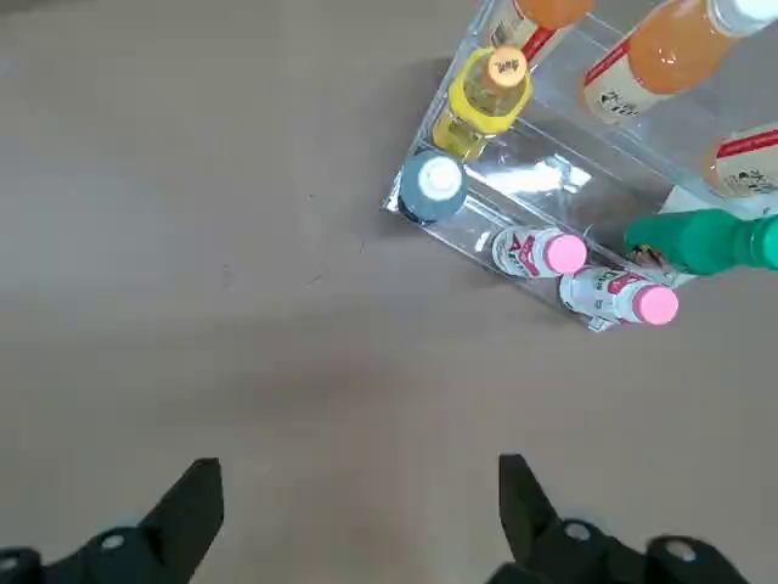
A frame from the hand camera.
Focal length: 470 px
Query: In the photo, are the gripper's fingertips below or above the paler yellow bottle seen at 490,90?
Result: below
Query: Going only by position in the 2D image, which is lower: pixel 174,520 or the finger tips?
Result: pixel 174,520
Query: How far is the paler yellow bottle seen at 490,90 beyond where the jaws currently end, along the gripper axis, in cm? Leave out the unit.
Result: 21.7
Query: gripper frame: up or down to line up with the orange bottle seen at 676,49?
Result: up
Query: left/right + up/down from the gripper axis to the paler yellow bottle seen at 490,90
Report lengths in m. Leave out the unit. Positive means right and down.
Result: (0.082, -0.183)
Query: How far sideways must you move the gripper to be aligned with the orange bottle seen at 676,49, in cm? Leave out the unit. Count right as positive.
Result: 19.9
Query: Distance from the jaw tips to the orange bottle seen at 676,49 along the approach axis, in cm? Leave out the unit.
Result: 18.2
